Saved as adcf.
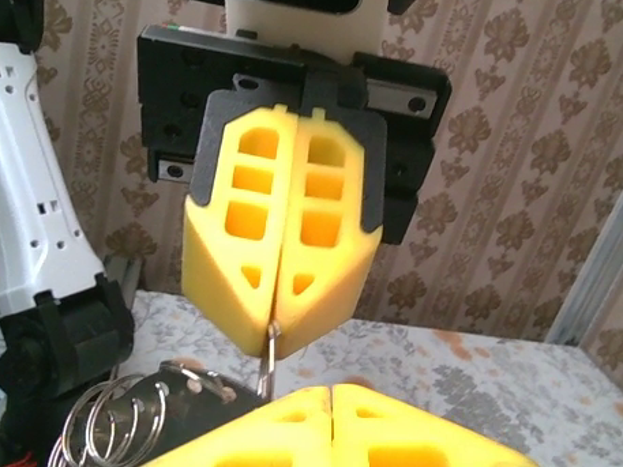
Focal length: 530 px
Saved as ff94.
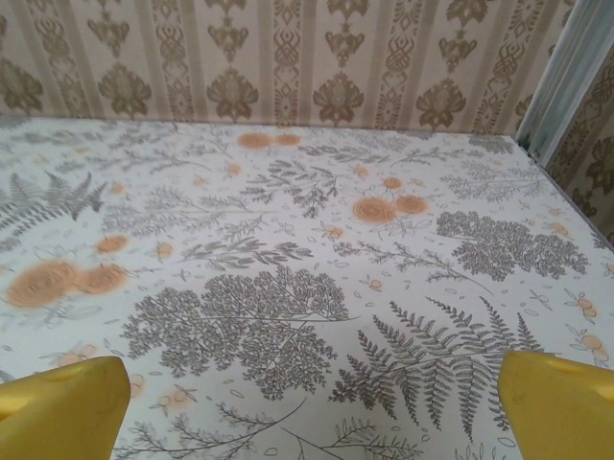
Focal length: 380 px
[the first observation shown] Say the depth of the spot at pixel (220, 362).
24.0in.

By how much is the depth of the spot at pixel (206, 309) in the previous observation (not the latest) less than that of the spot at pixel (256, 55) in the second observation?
13.0in.

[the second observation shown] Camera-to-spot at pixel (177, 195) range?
14.5in.

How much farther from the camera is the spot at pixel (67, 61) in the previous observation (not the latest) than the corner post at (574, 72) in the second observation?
6.3in.

